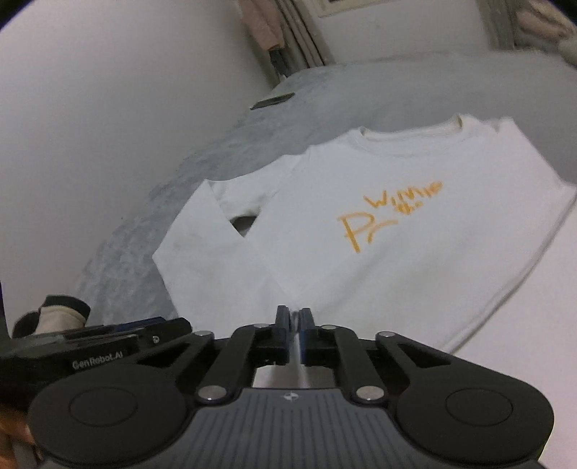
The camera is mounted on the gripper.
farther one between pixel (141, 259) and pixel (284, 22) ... pixel (284, 22)
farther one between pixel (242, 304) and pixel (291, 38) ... pixel (291, 38)
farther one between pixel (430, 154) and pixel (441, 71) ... pixel (441, 71)
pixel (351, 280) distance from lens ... 18.3 cm
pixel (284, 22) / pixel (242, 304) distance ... 243.4 cm
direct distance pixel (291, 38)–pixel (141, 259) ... 229.6 cm
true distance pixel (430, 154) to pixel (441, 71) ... 57.3 cm
